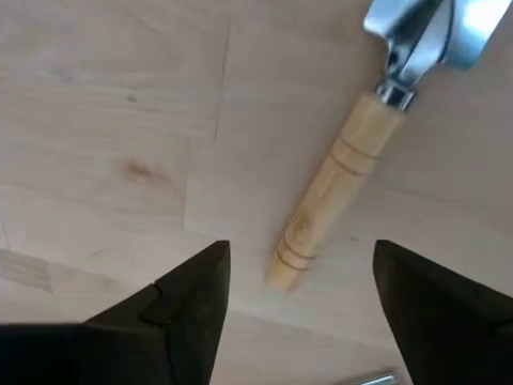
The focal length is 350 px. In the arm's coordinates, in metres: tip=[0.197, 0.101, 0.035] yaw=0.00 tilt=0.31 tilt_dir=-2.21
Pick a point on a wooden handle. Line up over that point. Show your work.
Wooden handle: pixel (373, 122)
Where the gripper would land: (311, 181)
Error right in the picture ≈ 0.020 m
Error up in the picture ≈ 0.029 m
Picture right, in the arm's axes = (cos(yaw), sin(yaw)) = (cos(0.00), sin(0.00)) = (1.000, 0.000)
Picture up, in the arm's axes = (-sin(yaw), cos(yaw)) = (0.000, 1.000)
Move = error right × picture right + error up × picture up = 0.020 × (1.000, 0.000) + 0.029 × (0.000, 1.000) = (0.020, 0.029) m
Goal = tip + move = (0.197, 0.101) + (0.020, 0.029) = (0.217, 0.130) m
Length of the move = √(0.020² + 0.029²) = 0.035 m
Lined up before the move (within 0.02 m)? 0.035 ≥ 0.02, so no
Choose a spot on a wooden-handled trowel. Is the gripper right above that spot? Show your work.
Wooden-handled trowel: pixel (437, 31)
Where the gripper would land: (311, 181)
Error right in the picture ≈ 0.035 m
Error up in the picture ≈ 0.058 m
Picture right, in the arm's axes = (cos(yaw), sin(yaw)) = (cos(0.00), sin(0.00)) = (1.000, 0.000)
Picture up, in the arm's axes = (-sin(yaw), cos(yaw)) = (0.000, 1.000)
Move = error right × picture right + error up × picture up = 0.035 × (1.000, 0.000) + 0.058 × (0.000, 1.000) = (0.035, 0.058) m
Goal = tip + move = (0.197, 0.101) + (0.035, 0.058) = (0.232, 0.159) m
Length of the move = √(0.035² + 0.058²) = 0.068 m
Lined up (within 0.02 m)? 0.068 ≥ 0.02, so no
